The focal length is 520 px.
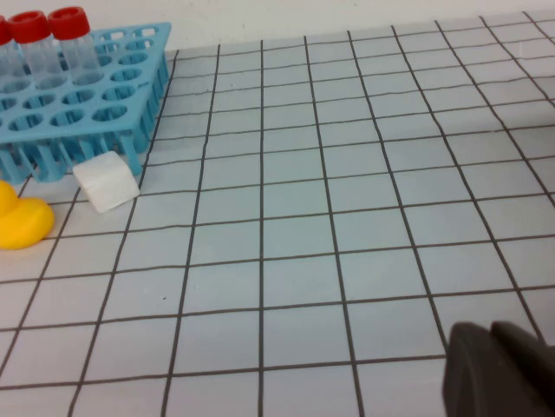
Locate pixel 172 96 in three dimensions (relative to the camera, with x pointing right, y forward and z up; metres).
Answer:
(-0.092, 0.490, 0.111)

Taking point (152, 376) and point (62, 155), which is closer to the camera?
point (152, 376)

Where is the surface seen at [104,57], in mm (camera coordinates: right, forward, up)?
(-142, 452, 135)

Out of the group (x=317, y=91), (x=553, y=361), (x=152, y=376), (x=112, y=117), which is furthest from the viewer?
(x=317, y=91)

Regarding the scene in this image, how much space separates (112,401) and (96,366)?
0.96 inches

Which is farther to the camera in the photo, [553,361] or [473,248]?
[473,248]

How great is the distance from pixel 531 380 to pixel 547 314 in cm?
21.6

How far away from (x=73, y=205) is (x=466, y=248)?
0.27 metres

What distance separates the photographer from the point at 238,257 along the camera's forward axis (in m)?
0.33

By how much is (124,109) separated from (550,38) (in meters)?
0.40

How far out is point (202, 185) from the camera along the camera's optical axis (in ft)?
1.27

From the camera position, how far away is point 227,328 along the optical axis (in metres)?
0.29

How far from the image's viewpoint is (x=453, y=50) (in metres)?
0.50

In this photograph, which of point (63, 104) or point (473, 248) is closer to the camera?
point (473, 248)

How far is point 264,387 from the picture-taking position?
0.26 meters

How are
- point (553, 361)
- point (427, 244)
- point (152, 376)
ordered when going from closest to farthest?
point (553, 361)
point (152, 376)
point (427, 244)

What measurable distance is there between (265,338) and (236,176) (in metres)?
0.14

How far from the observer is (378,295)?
11.62 inches

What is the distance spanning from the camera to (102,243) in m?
0.35

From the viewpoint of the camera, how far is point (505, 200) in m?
0.34

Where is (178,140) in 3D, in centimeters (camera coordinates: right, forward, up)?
(-7.7, 43.5, 6.3)

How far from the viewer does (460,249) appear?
1.033ft

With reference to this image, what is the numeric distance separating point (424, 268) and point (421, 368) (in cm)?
6.6
